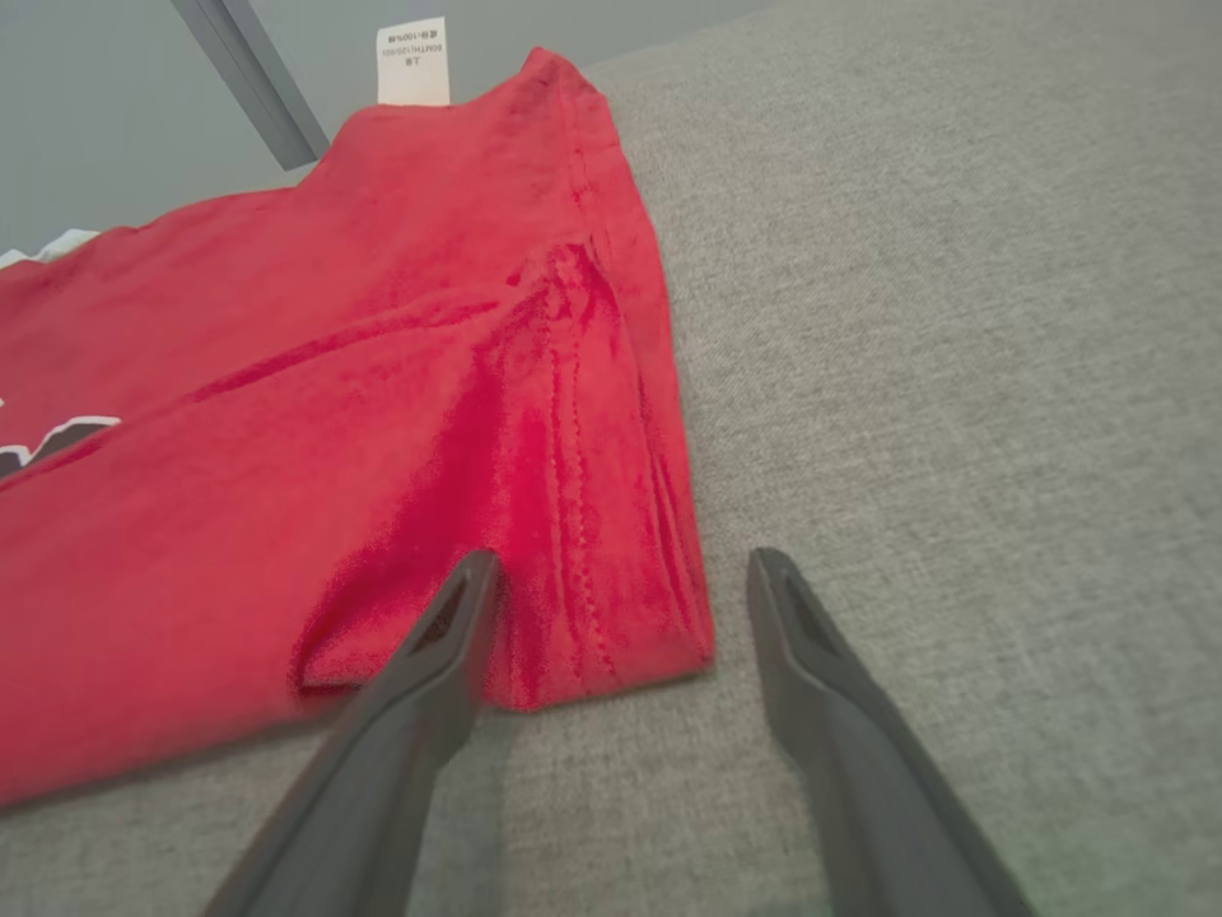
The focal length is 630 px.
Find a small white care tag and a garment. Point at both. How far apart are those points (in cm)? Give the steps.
Small white care tag: pixel (411, 46), depth: about 22.2 cm
Garment: pixel (157, 485), depth: about 12.5 cm
Gap across the image: about 16.2 cm
Depth gap = 22.2 - 12.5 = 9.7 cm
Total distance = sqrt(gap across the image^2 + depth gap^2) = sqrt(16.2^2 + 9.7^2) = 18.9 cm
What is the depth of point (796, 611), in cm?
8.8
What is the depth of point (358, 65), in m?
0.502
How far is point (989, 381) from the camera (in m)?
0.112
